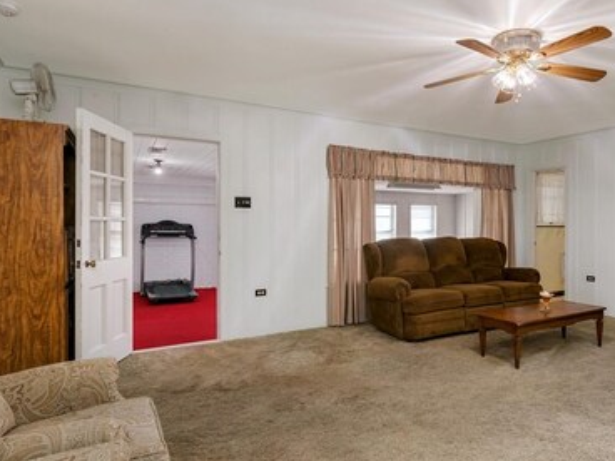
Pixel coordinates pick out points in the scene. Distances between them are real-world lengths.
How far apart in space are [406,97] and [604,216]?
3228 millimetres

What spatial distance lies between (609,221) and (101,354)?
227 inches

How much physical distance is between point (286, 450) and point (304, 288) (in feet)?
9.46

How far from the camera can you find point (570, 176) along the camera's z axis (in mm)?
5848

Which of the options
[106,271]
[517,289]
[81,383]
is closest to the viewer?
[81,383]

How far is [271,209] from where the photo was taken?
17.0ft

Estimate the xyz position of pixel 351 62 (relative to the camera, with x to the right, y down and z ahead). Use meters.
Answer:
(0.38, -1.34, 3.60)

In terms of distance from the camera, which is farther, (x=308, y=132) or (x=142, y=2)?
(x=308, y=132)

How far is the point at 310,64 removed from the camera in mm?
3722

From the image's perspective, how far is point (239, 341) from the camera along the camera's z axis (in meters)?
4.86

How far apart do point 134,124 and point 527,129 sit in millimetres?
4633

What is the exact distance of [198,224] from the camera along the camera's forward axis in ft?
33.0

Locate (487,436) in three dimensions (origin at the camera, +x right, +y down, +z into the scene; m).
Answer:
(1.01, 1.16, 2.39)

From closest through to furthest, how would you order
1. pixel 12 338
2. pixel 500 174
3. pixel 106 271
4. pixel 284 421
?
pixel 284 421, pixel 12 338, pixel 106 271, pixel 500 174

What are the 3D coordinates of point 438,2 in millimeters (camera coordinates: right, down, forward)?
(770, -1323, 2533)

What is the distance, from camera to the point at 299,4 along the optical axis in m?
2.73

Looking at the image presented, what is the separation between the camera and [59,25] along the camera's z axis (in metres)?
3.38

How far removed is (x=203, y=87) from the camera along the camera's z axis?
4589 millimetres

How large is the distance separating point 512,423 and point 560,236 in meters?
5.77

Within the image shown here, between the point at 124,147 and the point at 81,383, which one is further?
the point at 124,147

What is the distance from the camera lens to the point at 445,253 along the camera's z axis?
5.49m

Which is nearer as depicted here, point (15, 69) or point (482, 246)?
point (15, 69)

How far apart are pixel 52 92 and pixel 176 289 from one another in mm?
4759
